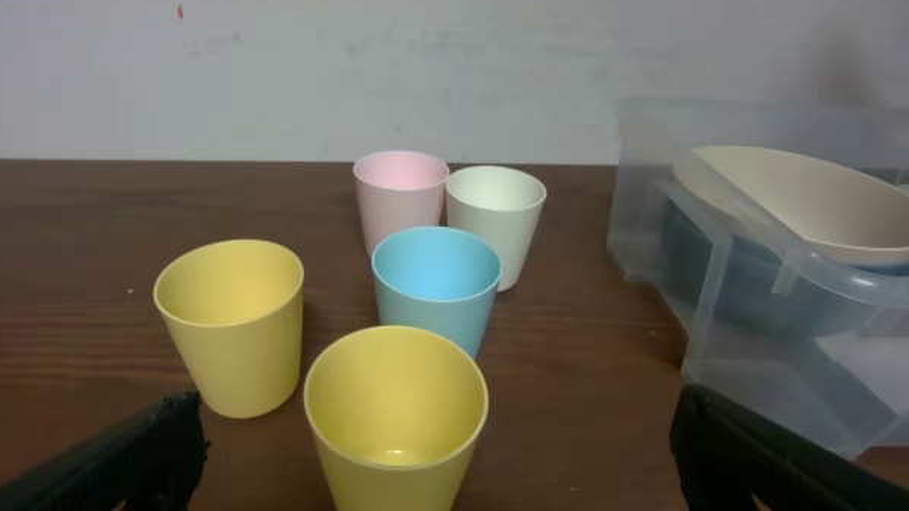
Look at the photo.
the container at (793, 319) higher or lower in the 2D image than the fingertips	higher
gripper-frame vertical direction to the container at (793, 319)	down
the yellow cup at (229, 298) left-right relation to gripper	left
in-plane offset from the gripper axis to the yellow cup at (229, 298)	12.0 centimetres to the left, then 8.9 centimetres down
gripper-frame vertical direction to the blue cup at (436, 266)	down
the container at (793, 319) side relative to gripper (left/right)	right
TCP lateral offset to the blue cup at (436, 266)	0.5 centimetres to the right
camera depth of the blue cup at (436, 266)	32.2 centimetres
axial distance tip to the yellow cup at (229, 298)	17.7 centimetres
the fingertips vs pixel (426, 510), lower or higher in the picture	higher
